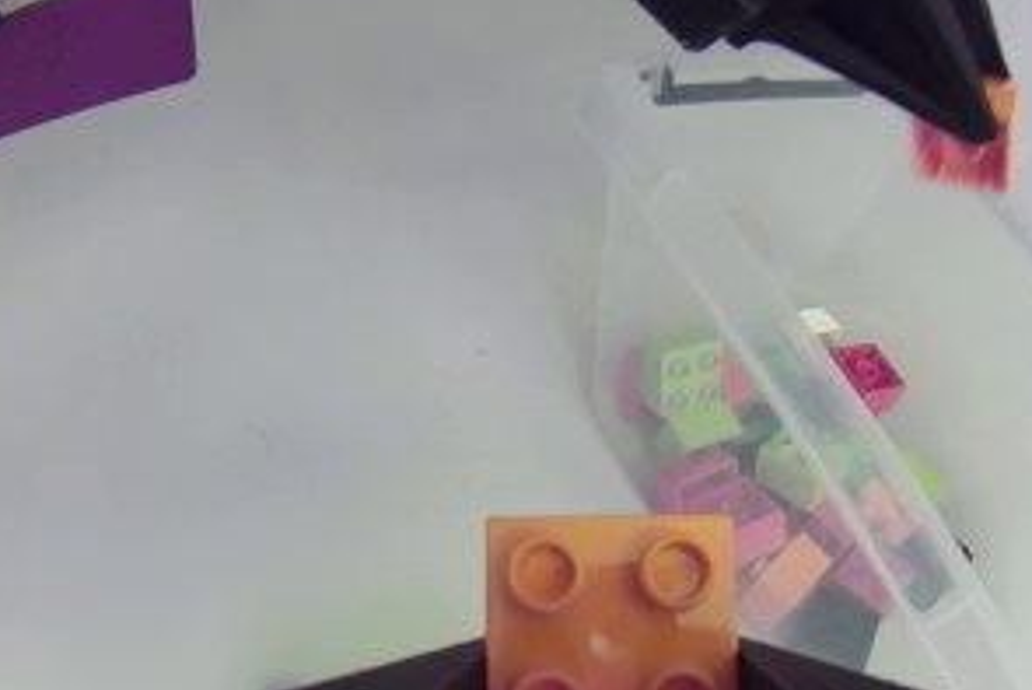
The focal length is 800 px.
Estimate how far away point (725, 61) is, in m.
0.283
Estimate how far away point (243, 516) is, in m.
0.323
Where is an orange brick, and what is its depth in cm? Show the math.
Pixel: (606, 586)
Edge pixels: (486, 641), (731, 636)
Size in the image = sqrt((731 - 486)^2 + (641 - 636)^2) = 245 px
Actual size: about 2.9 cm
Distance = focal length * actual size / size in the image = 800 * 2.9 / 245 = 9.5 cm
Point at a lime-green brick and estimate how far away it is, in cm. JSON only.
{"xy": [683, 380], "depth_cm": 27.9}
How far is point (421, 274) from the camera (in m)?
0.419
